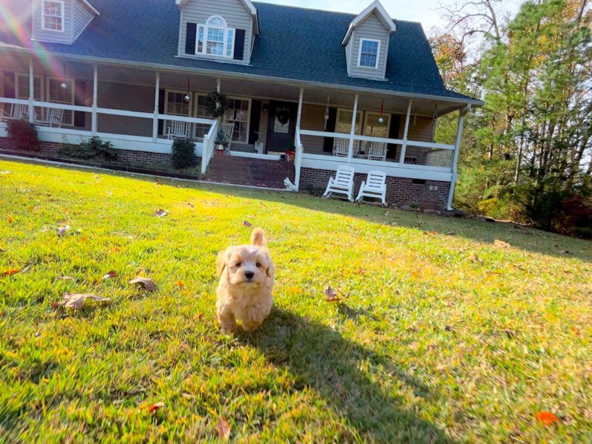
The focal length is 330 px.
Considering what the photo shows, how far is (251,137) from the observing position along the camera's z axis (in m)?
16.0

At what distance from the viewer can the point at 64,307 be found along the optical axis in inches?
83.3

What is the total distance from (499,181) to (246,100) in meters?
12.3

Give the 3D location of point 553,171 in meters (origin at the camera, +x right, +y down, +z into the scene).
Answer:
(9.84, -1.94, 13.64)

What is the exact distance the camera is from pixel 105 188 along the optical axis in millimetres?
6591

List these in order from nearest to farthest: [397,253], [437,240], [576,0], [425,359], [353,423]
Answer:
[353,423] < [425,359] < [397,253] < [437,240] < [576,0]

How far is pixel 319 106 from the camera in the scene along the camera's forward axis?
53.4 feet

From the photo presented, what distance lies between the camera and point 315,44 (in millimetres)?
16093

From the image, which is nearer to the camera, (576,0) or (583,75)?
(583,75)

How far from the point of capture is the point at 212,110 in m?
13.7

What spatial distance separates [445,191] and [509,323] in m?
11.8

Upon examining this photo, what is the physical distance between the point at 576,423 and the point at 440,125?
88.7 feet

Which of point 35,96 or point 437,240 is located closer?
point 437,240

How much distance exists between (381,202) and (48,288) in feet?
37.8

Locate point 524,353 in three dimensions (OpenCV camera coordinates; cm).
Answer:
(153, 88, 238)

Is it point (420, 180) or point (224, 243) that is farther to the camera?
point (420, 180)

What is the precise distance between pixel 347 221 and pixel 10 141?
42.6 feet

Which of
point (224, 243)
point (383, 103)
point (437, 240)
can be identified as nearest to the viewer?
point (224, 243)

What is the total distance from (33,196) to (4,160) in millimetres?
5880

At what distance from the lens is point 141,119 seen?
50.1ft

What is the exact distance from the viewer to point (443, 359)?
221cm

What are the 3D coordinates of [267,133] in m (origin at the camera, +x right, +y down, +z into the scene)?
(-1.47, -4.34, 16.14)

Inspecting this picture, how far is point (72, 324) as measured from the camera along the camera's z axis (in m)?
1.95
